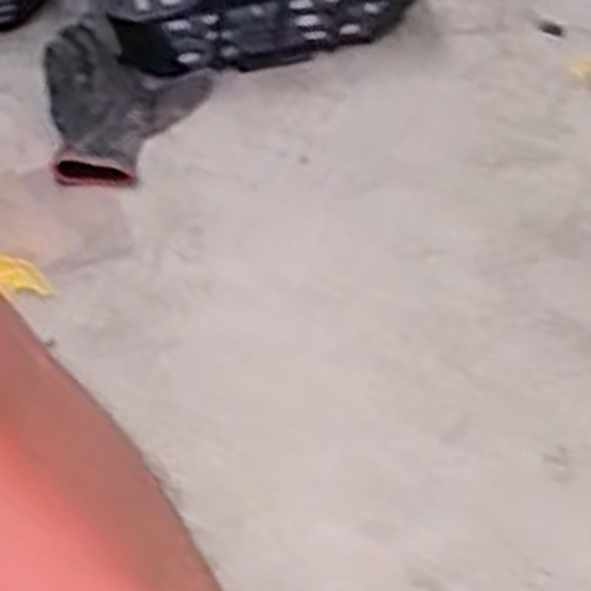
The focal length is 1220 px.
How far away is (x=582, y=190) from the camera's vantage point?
1.032 metres

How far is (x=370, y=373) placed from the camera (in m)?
0.934

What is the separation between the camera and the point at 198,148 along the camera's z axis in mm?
1051

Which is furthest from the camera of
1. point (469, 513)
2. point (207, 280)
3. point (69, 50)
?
point (69, 50)

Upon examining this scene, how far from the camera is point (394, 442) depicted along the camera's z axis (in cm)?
90.2

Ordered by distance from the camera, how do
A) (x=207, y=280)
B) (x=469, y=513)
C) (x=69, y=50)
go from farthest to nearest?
(x=69, y=50)
(x=207, y=280)
(x=469, y=513)

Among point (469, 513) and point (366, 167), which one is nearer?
point (469, 513)

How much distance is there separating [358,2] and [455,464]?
1.436ft

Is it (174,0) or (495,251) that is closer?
(495,251)

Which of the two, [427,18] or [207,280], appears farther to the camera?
[427,18]

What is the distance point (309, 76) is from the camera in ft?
3.614

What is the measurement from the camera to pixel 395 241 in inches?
39.01

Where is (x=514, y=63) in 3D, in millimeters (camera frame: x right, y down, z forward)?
(195, -207, 1098)

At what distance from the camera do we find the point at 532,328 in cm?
95.5

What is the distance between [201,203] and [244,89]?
13.6cm

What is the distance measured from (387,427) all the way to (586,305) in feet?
0.631

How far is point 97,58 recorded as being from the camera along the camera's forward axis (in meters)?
1.083

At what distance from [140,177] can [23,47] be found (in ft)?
0.619

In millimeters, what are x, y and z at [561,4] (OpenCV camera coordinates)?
(250, -275, 1160)

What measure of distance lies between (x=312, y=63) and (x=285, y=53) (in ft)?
0.089

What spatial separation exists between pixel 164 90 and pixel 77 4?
0.148 metres

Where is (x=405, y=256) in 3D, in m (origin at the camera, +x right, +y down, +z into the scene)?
(0.087, -0.032, 0.985)

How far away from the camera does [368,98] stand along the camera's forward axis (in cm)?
107.9
